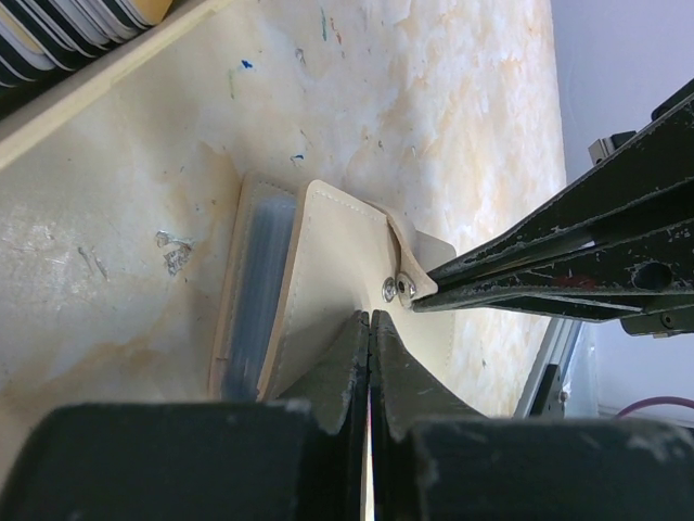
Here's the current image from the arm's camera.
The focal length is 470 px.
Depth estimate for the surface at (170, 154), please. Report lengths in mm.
126
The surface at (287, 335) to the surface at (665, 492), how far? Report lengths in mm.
101
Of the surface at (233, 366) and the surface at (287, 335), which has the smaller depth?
surface at (287, 335)
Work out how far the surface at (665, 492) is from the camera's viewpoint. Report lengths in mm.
28
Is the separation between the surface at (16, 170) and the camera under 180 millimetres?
yes
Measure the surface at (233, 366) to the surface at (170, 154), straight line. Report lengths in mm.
64
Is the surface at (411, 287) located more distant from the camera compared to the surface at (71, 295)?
yes
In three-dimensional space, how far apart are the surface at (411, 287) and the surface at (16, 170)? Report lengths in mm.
118
